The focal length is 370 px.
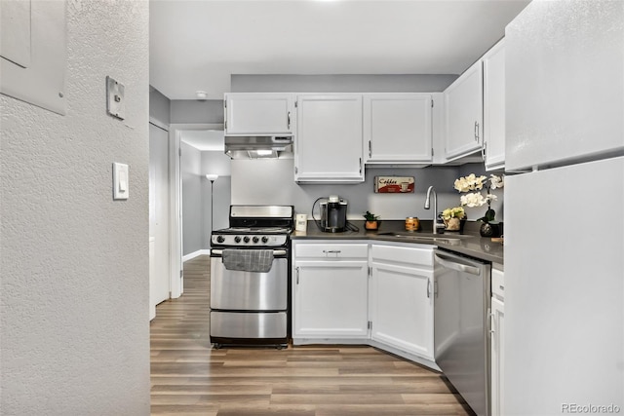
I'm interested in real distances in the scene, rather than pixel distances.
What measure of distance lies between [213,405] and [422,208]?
251 centimetres

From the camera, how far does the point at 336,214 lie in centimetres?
338

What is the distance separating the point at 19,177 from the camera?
2.17 feet

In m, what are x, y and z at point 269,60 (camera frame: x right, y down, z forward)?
(-0.37, -1.29, 3.21)

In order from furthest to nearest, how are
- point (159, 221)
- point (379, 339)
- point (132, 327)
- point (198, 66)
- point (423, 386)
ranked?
point (159, 221), point (198, 66), point (379, 339), point (423, 386), point (132, 327)

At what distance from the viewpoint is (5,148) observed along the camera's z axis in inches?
24.6

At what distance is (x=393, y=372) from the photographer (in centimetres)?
247

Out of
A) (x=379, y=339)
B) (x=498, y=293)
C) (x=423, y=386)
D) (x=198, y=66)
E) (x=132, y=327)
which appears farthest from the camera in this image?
(x=198, y=66)

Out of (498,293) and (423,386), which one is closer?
(498,293)

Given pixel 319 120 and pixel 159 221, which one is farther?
pixel 159 221

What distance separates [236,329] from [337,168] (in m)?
1.59

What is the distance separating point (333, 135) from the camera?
323 centimetres

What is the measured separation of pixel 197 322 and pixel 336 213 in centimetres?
171

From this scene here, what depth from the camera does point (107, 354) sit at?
3.19 ft

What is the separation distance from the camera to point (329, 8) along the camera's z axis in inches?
93.6

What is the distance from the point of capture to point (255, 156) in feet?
11.3

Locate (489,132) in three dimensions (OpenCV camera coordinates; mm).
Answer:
(1105, -472, 2283)

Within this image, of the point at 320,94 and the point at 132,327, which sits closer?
the point at 132,327

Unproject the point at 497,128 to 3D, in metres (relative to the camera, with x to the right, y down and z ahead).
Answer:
(1.10, -0.47, 2.18)

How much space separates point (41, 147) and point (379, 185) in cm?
310

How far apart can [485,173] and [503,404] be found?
2.16m

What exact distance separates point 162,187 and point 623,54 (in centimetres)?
424

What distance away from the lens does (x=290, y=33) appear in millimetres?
2717
